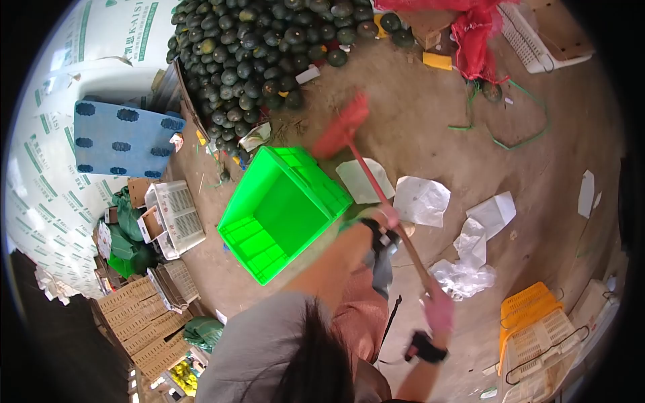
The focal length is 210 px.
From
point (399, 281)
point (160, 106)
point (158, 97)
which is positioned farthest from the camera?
point (160, 106)

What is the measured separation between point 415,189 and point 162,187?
169.8 centimetres

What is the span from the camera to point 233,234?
109.0 cm

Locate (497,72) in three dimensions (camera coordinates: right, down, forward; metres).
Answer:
(0.707, -0.522, 0.441)

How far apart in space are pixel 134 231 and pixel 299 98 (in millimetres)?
2613

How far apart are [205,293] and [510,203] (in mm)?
2600

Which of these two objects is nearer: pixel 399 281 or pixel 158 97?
pixel 399 281

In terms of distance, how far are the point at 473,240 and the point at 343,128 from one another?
816 mm

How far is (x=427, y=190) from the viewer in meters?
0.824

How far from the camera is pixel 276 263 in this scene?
113.9cm

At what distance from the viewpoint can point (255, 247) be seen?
3.692 ft

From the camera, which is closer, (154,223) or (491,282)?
(491,282)

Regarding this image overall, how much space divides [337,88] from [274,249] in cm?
96.0

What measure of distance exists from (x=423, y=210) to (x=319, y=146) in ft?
1.886

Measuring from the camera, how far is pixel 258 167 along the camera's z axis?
0.836 m

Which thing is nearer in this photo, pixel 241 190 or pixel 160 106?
pixel 241 190

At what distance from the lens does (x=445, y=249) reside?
84.3cm

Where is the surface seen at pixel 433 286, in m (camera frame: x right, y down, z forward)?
(0.257, 0.184, 0.381)

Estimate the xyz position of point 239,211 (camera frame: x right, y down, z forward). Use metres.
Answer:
(-0.428, 0.041, 1.063)

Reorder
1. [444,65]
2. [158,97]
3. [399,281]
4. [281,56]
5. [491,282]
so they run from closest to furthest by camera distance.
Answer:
[444,65]
[491,282]
[281,56]
[399,281]
[158,97]

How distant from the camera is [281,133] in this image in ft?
3.492

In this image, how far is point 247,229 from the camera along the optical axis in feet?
3.890

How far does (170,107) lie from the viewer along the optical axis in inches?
53.76
